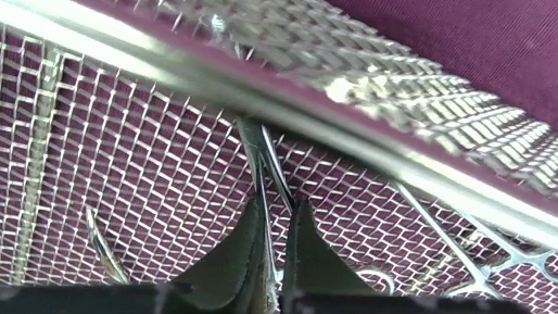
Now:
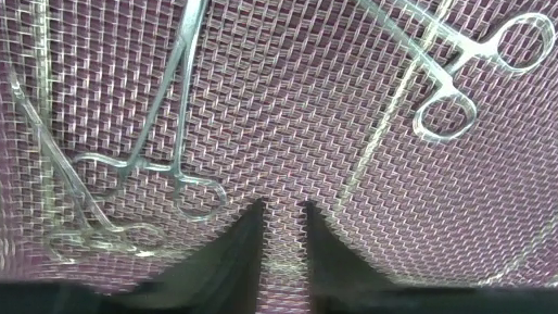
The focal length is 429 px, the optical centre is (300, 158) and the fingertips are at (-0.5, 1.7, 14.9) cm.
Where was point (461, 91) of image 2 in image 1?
[493, 288]
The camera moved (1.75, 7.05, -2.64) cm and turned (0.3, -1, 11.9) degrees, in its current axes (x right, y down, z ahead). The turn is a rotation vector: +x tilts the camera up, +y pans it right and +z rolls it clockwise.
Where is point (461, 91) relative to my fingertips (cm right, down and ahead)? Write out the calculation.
Same point in image 1: (493, 288)
Lens distortion: small
Corrected for the turn = (493, 288) rotated by (-0.3, 1, -11.9) degrees = (526, 248)
Disparity in y = 248 − 91 = 157 px
Pixels from centre = 248 − 158 = 90 px
Depth = (focal length × move down − pixels from centre × move ahead) ÷ disparity = (429 × 7.05 − 90 × (-2.64)) ÷ 157 = (3024.45 − (-237.6)) ÷ 157 = 3262.05 ÷ 157 = 20.8 cm
Right of the camera = (x − centre x) × depth ÷ focal length = (461 − 300) × 20.8 ÷ 429 = 7.8 cm
Down from the camera = (y − centre y) × depth ÷ focal length = (91 − 158) × 20.8 ÷ 429 = -3.2 cm
From the fingertips = (right, down, depth) − fingertips = (7.8, -3.2, 20.8) − (-0.5, 1.7, 14.9) = (8.3, -4.9, 5.9) cm
Between the fingers? no
